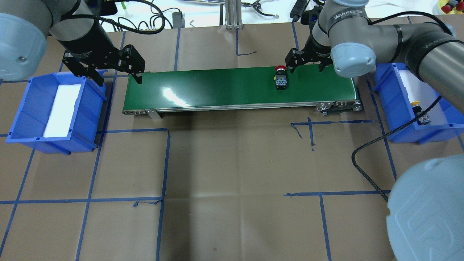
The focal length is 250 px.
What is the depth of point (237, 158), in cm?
83.9
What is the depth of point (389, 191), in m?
0.770
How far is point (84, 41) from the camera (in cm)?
43.1
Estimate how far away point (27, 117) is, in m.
0.824
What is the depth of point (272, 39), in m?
1.041
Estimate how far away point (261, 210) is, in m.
0.767
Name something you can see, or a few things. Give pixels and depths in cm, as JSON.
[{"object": "black power adapter", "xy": [178, 20], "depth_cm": 121.0}]
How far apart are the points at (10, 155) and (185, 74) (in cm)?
67.9
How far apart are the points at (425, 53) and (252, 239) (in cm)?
60.5
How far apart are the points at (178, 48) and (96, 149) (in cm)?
50.4
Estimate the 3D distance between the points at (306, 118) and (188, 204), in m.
0.488
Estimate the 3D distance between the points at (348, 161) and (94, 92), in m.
0.896
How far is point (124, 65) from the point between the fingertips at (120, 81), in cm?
7.6
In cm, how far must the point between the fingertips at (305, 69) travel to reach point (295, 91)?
8.6
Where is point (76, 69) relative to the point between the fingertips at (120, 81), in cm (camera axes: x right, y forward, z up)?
-6.3, -6.4, 1.1
